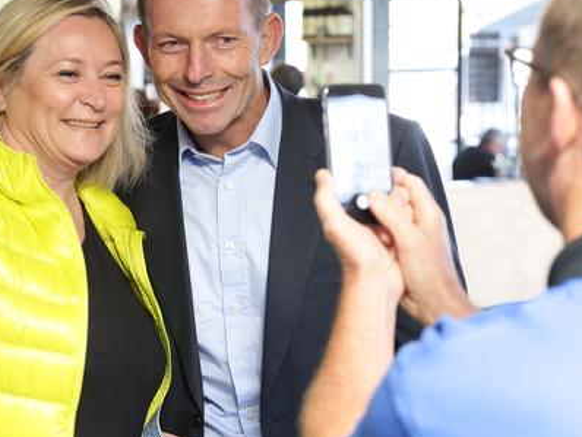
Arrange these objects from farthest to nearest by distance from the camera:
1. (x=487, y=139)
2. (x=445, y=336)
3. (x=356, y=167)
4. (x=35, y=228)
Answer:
1. (x=487, y=139)
2. (x=35, y=228)
3. (x=356, y=167)
4. (x=445, y=336)

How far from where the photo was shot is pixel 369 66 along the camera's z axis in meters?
7.75

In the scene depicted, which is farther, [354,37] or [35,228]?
[354,37]

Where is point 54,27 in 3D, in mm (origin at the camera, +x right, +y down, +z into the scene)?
(-402, -326, 2008)

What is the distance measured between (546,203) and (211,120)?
3.67 ft

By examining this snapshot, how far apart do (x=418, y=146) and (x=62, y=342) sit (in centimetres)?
74

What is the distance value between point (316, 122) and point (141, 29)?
0.38 m

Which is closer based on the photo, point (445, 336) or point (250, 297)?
point (445, 336)

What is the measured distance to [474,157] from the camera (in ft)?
29.0

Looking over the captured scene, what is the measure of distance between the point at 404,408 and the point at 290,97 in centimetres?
138

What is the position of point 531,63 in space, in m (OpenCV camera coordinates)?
(0.21, -0.14, 1.01)

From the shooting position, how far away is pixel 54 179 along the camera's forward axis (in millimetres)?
2042

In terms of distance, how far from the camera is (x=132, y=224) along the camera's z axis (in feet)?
6.91

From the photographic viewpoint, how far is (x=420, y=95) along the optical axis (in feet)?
26.6

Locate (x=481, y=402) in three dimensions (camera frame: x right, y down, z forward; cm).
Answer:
(15, 14, 90)

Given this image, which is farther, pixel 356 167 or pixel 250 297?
pixel 250 297

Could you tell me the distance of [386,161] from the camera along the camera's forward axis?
124cm

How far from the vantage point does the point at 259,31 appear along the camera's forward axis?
87.4 inches

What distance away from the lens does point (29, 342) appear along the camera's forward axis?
1767 mm

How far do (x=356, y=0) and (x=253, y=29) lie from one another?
5.45 metres

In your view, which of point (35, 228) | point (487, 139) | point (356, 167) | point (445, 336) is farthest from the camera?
point (487, 139)

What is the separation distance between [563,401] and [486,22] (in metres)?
15.3

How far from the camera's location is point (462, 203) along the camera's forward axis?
3706 mm
